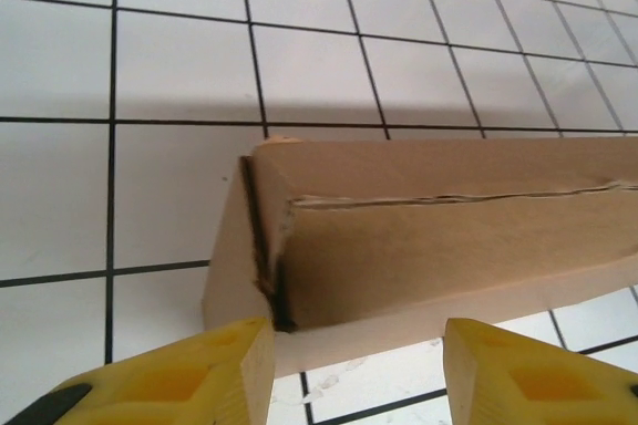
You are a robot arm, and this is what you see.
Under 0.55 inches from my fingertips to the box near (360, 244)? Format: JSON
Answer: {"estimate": false}
